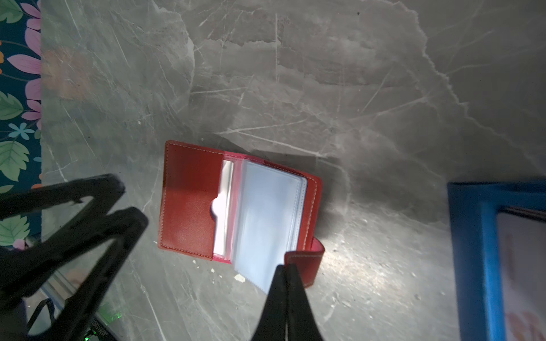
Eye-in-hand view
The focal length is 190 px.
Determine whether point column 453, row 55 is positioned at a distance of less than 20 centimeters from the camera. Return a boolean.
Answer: true
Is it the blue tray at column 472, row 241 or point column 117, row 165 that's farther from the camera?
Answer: point column 117, row 165
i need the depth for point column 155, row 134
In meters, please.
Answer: roughly 0.230 meters
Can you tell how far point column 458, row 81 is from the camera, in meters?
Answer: roughly 0.114 meters
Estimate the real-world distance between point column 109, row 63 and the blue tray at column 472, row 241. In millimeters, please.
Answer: roughly 413 millimeters
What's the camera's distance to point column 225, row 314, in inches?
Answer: roughly 8.0 inches
